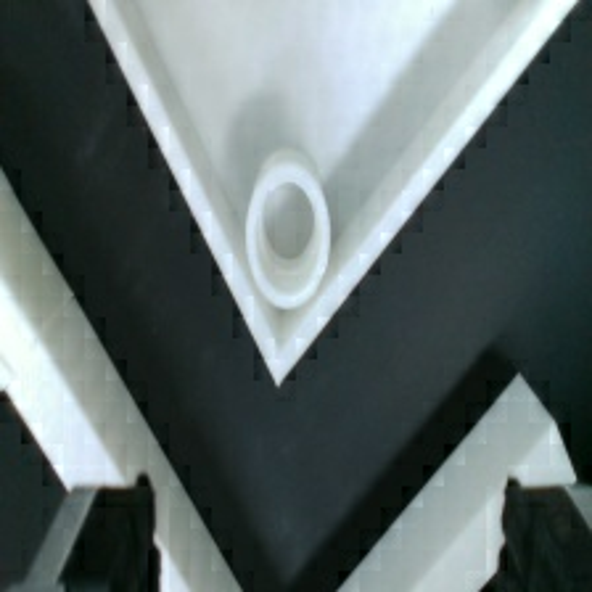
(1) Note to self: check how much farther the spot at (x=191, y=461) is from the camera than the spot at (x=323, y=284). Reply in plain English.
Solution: 3.8 centimeters behind.
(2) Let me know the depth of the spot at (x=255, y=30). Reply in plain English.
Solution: Roughly 17.2 centimeters.
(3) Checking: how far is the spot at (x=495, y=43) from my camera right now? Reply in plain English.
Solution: It's 17.0 centimeters away.
